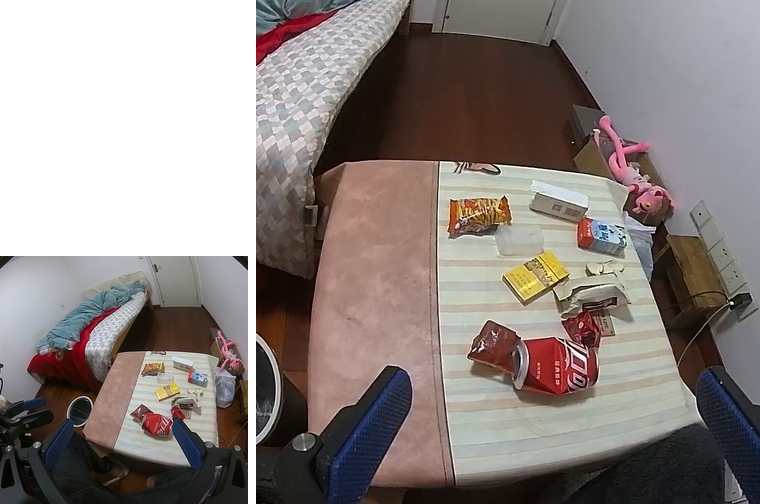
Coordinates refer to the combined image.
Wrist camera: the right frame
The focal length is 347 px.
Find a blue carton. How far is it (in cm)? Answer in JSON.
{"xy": [603, 235], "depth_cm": 61.6}
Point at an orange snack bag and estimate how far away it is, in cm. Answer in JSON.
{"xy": [479, 215], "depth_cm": 55.5}
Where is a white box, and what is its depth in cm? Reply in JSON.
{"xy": [558, 200], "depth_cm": 61.8}
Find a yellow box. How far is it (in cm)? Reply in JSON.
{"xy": [536, 276], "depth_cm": 54.4}
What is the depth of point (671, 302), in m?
1.196
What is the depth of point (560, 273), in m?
0.559
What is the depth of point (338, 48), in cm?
73.1
